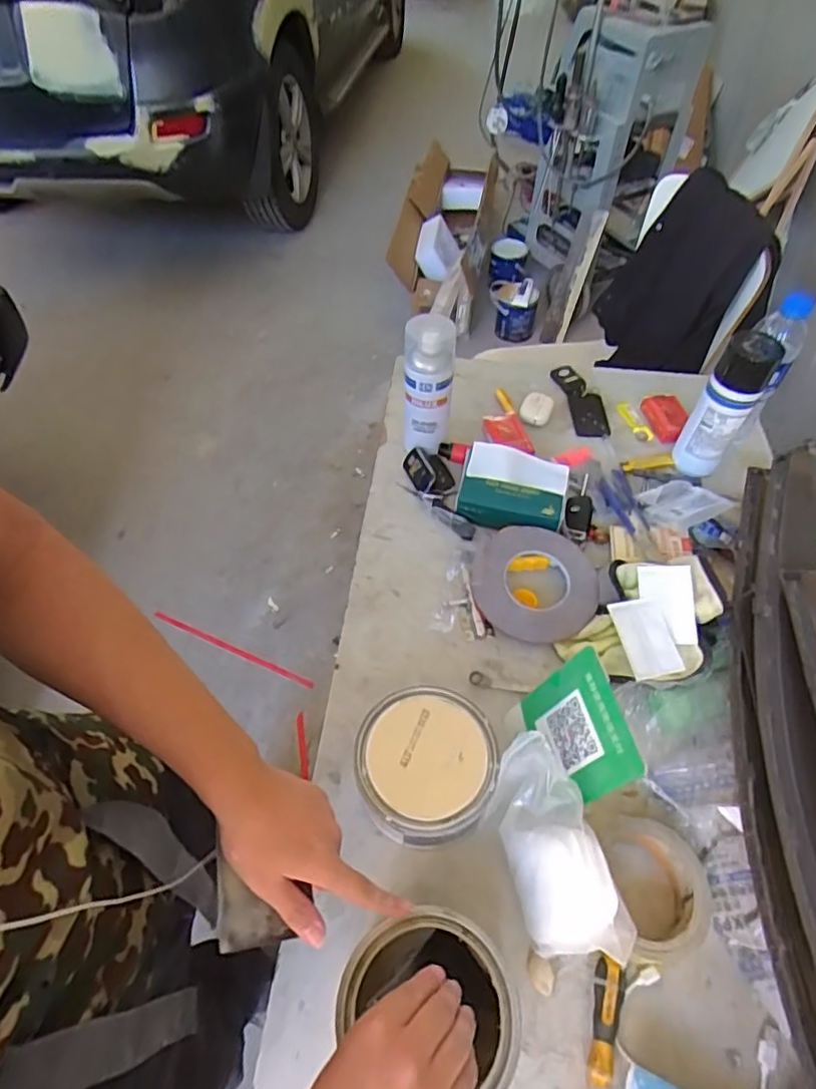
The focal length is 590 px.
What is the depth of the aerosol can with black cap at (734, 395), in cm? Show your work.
Edges: (766, 333), (684, 475)
Actual span ≈ 21.5 cm
Span in pixels = sqrt((766 - 684)^2 + (475 - 333)^2) = 164 px
Distance = focal length * actual span / span in pixels = 590 * 21.5 / 164 = 77.3 cm
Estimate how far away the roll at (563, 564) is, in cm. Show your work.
Edges: (470, 584), (600, 584)
Actual span ≈ 15.8 cm
Span in pixels = 600 - 470 = 130 px
Distance = focal length * actual span / span in pixels = 590 * 15.8 / 130 = 71.7 cm
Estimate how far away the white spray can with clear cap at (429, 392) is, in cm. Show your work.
Edges: (430, 313), (428, 452)
Actual span ≈ 18.7 cm
Span in pixels = sqrt((430 - 428)^2 + (452 - 313)^2) = 139 px
Distance = focal length * actual span / span in pixels = 590 * 18.7 / 139 = 79.4 cm
